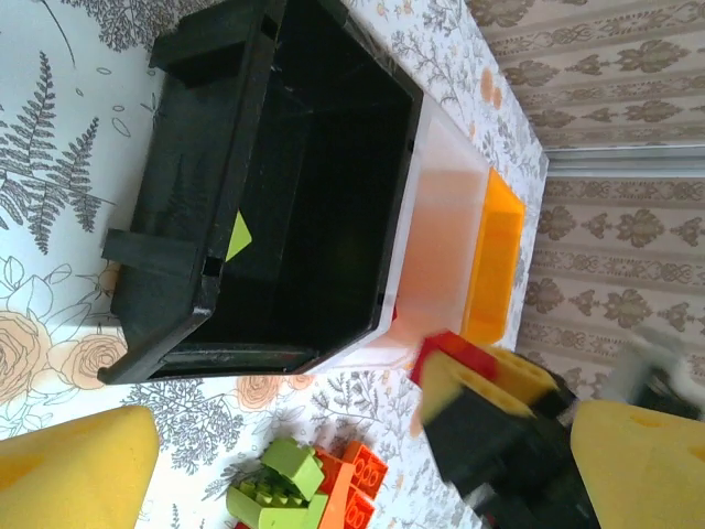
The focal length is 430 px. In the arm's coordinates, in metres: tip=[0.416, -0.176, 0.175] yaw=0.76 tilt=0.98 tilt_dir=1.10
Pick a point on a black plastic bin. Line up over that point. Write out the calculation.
Black plastic bin: pixel (288, 123)
Where the gripper would land: (66, 314)
Error right in the picture ≈ 0.131 m
Error up in the picture ≈ 0.093 m
Picture right, in the arm's axes = (cos(yaw), sin(yaw)) = (cos(0.76), sin(0.76)) = (0.725, 0.689)
Picture up, in the arm's axes = (-sin(yaw), cos(yaw)) = (-0.689, 0.725)
Move = error right × picture right + error up × picture up = 0.131 × (0.725, 0.689) + 0.093 × (-0.689, 0.725) = (0.031, 0.158) m
New position = tip + move = (0.416, -0.176) + (0.031, 0.158) = (0.447, -0.018) m
Distance to move = √(0.031² + 0.158²) = 0.161 m
Lined up to begin with (within 0.02 m)? 0.161 ≥ 0.02, so no
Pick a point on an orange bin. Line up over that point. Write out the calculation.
Orange bin: pixel (496, 258)
Where the gripper would land: (66, 314)
Error right in the picture ≈ 0.365 m
Error up in the picture ≈ -0.019 m (measured parallel to the ground, though from here the point appears above the landing spot)
Picture right, in the arm's axes = (cos(yaw), sin(yaw)) = (cos(0.76), sin(0.76)) = (0.725, 0.689)
Picture up, in the arm's axes = (-sin(yaw), cos(yaw)) = (-0.689, 0.725)
Move = error right × picture right + error up × picture up = 0.365 × (0.725, 0.689) + (-0.019) × (-0.689, 0.725) = (0.278, 0.238) m
New position = tip + move = (0.416, -0.176) + (0.278, 0.238) = (0.694, 0.062) m
Distance to move = √(0.278² + 0.238²) = 0.366 m
Lined up to begin with (within 0.02 m)? 0.366 ≥ 0.02, so no
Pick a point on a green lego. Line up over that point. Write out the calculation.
Green lego: pixel (297, 463)
Where the gripper would land: (66, 314)
Error right in the picture ≈ 0.111 m
Error up in the picture ≈ -0.124 m
Picture right, in the arm's axes = (cos(yaw), sin(yaw)) = (cos(0.76), sin(0.76)) = (0.725, 0.689)
Picture up, in the arm's axes = (-sin(yaw), cos(yaw)) = (-0.689, 0.725)
Move = error right × picture right + error up × picture up = 0.111 × (0.725, 0.689) + (-0.124) × (-0.689, 0.725) = (0.166, -0.013) m
New position = tip + move = (0.416, -0.176) + (0.166, -0.013) = (0.582, -0.189) m
Distance to move = √(0.166² + (-0.013)²) = 0.167 m
Lined up to begin with (within 0.02 m)? 0.167 ≥ 0.02, so no
